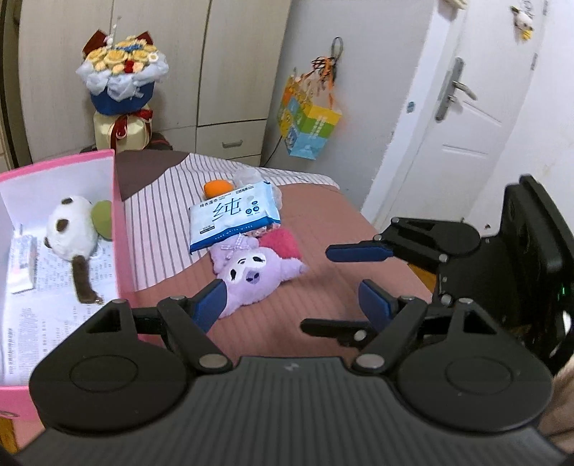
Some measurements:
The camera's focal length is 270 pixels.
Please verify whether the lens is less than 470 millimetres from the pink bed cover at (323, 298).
Yes.

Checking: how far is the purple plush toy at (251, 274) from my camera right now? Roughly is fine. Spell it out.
Two hundred seventy-five millimetres.

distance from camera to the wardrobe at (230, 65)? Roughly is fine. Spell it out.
Eight hundred ninety-seven millimetres.

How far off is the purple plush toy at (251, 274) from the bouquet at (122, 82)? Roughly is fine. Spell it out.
Five hundred eighty-four millimetres.

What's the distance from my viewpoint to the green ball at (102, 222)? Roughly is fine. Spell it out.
Two hundred seventy millimetres.

